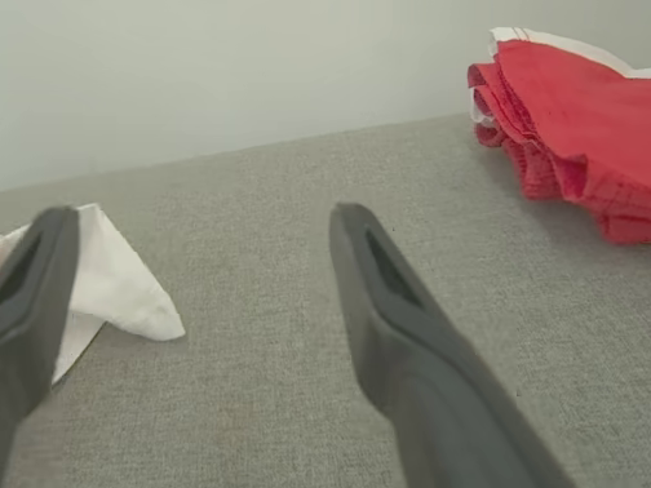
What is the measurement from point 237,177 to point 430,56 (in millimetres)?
254

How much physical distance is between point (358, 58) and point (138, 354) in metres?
0.375

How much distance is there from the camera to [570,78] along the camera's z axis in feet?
1.032

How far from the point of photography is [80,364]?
0.248 m

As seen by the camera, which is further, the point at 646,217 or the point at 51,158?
the point at 51,158

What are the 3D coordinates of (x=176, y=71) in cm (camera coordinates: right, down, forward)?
(-13.2, -15.4, 53.8)

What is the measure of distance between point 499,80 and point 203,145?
0.323 meters

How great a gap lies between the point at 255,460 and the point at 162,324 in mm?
72

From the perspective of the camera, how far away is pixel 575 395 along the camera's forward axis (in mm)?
219

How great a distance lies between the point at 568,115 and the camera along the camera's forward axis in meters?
0.285

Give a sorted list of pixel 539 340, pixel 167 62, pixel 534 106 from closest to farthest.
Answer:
pixel 539 340, pixel 534 106, pixel 167 62

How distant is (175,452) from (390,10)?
1.394ft

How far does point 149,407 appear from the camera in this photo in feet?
0.747

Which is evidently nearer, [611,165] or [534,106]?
[611,165]

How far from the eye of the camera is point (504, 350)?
237mm

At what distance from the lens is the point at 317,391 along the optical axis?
0.229m

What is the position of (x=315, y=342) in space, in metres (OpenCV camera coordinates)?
(-0.004, 0.038, 0.248)

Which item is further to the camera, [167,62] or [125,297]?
[167,62]

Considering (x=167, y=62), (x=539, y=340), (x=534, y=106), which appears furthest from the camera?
(x=167, y=62)

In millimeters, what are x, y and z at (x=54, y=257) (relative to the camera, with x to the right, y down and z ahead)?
(-41, 2, 92)

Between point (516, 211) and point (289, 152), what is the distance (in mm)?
151

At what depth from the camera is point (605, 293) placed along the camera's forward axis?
0.837 ft

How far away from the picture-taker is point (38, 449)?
0.215 m
